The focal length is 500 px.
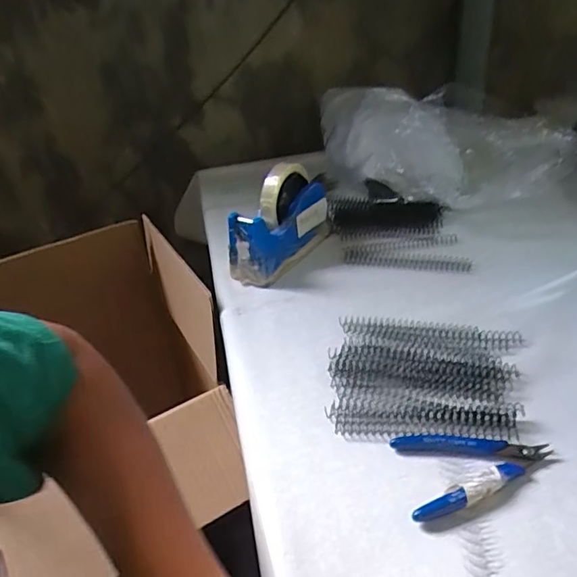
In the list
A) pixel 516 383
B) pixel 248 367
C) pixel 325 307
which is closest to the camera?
pixel 516 383

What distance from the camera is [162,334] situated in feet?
3.109

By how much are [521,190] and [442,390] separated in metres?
0.331

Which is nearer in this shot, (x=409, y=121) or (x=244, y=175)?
(x=409, y=121)

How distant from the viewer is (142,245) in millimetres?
764

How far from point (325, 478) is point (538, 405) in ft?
0.666

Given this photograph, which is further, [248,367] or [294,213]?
[294,213]

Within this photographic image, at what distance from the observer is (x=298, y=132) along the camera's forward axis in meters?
1.081

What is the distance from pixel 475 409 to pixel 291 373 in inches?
6.74

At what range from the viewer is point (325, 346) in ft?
1.673

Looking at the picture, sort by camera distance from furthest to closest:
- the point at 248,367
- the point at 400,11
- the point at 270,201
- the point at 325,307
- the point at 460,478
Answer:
1. the point at 400,11
2. the point at 270,201
3. the point at 325,307
4. the point at 248,367
5. the point at 460,478

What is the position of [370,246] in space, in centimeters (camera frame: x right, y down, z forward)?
(11.1, -5.7, 67.3)

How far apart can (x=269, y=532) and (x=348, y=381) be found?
15.9 cm

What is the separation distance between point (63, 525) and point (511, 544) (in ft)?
1.456

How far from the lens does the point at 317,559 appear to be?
0.343 metres

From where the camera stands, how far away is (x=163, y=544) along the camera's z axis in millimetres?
297

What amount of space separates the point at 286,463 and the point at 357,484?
0.060 metres

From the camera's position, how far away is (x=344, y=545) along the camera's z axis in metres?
0.346

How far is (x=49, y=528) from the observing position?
530 mm

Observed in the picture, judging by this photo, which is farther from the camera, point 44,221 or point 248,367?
point 44,221

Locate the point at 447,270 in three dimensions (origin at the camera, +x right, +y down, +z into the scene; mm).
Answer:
(197, -22, 618)

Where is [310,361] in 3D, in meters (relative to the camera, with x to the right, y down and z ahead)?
(0.022, 0.073, 0.499)

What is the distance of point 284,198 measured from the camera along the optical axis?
65.1 cm
